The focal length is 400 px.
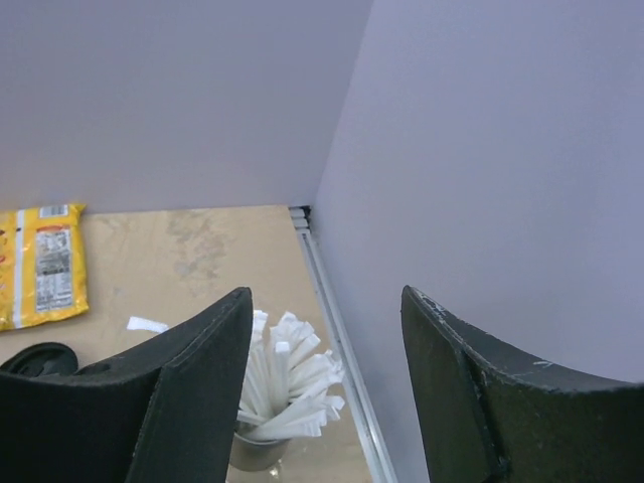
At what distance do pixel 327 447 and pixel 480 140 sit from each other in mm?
476

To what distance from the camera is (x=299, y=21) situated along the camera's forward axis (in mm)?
584

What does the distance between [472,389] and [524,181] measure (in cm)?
35.7

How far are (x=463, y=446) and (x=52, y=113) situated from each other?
71.1 centimetres

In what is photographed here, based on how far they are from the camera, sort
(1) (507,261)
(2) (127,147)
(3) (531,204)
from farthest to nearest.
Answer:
(2) (127,147), (1) (507,261), (3) (531,204)

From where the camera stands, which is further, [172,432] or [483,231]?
[483,231]

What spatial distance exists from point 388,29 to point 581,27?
307 millimetres

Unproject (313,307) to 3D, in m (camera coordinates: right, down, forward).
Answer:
(-0.031, 0.111, 0.735)

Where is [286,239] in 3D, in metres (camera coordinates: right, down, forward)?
(-0.090, -0.016, 0.818)

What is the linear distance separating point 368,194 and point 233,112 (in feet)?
0.882

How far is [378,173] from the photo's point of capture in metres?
0.626

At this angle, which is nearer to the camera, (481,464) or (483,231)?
(481,464)

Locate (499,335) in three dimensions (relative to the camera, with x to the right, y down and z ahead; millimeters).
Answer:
(180, 93, 418)

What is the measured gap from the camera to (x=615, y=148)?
30.5cm

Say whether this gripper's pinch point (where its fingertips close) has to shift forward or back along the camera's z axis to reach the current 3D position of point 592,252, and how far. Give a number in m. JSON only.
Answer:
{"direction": "forward", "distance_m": 0.176}

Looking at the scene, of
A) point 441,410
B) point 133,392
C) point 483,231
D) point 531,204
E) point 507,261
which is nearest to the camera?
point 133,392

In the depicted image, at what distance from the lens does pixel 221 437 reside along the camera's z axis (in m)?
0.106

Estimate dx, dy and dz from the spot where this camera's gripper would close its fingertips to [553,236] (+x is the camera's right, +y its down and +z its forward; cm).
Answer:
(20.4, -2.8, 20.7)

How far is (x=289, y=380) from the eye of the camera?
0.464 meters

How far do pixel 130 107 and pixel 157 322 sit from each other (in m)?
0.344

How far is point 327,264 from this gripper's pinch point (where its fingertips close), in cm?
69.0

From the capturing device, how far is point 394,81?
566mm

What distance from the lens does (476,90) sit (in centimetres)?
42.7

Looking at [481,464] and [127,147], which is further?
[127,147]

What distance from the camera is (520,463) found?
6.2 cm

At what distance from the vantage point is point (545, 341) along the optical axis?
0.370 meters

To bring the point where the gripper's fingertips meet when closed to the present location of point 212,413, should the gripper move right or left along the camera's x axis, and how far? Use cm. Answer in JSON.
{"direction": "left", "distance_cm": 2.8}
